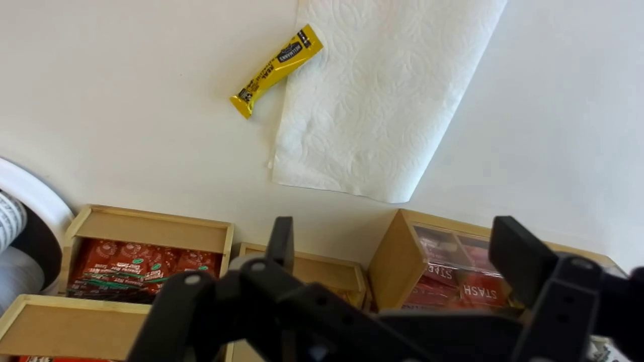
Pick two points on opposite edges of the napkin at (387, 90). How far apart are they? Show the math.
Physical size ≈ 17.8 cm
Edge pixels: (291, 74), (458, 103)
Size in the image = √((458 - 291)² + (103 - 74)²) = 169 px
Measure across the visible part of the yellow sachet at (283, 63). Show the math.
Physical size ≈ 10.3 cm
Edge pixels: (237, 108), (315, 34)
Size in the image = √((315 - 237)² + (108 - 34)²) = 108 px
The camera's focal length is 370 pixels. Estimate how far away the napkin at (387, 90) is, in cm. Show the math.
Distance from the camera = focal length · physical size / size in the image = 370 · 17.8 / 169 = 39.0 cm
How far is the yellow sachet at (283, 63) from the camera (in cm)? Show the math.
Distance from the camera = focal length · physical size / size in the image = 370 · 10.3 / 108 = 35.3 cm
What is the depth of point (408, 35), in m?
0.346
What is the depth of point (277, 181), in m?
0.421
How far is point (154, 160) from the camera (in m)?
0.396
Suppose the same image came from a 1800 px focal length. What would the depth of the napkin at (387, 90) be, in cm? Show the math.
Distance from the camera = focal length · physical size / size in the image = 1800 · 17.8 / 169 = 189.6 cm
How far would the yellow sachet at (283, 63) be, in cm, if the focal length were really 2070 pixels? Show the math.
Distance from the camera = focal length · physical size / size in the image = 2070 · 10.3 / 108 = 197.4 cm
